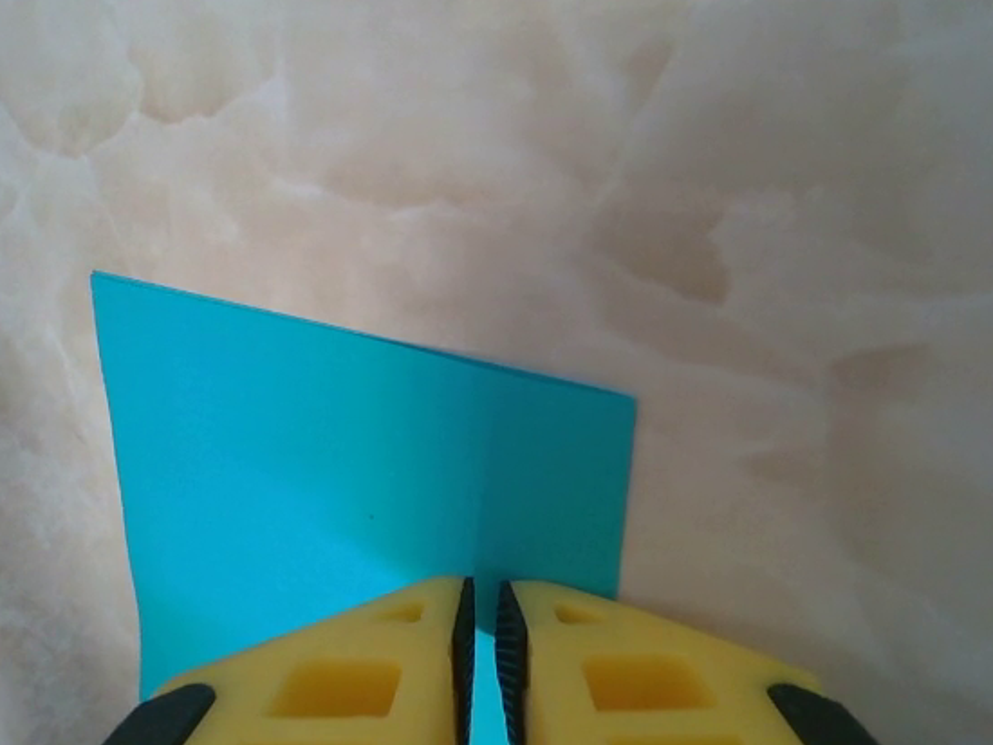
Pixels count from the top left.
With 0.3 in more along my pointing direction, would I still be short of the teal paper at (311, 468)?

Yes.

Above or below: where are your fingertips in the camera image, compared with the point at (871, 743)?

Above.

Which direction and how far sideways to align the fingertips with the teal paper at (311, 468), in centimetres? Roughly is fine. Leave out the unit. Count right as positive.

-3

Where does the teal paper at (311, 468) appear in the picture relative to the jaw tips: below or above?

Above.

